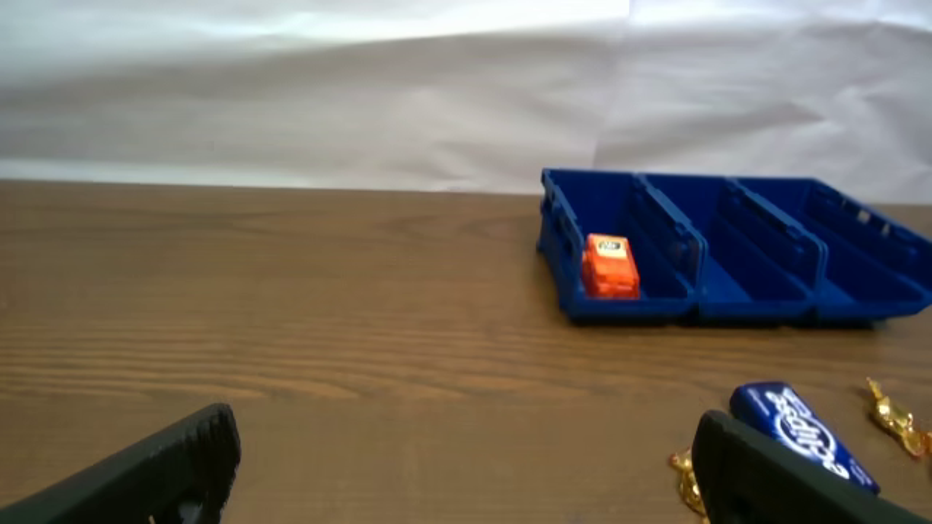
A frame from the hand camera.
What's the actual width across the orange candy at <609, 270>? No need to be exact. Answer in a sentence. -> Width-wise, the orange candy at <609, 270> comes in at 4 cm.
What depth does the camera see the orange candy at <609, 270> at? No need to be exact. Answer in a sentence. -> The distance between the lens and the orange candy at <609, 270> is 39 cm.
What's the as-the-crow-flies distance from the orange candy at <609, 270> to the gold candy at <891, 415>? No need to be exact. Answer in a sentence. -> The segment joining the orange candy at <609, 270> and the gold candy at <891, 415> has a length of 21 cm.
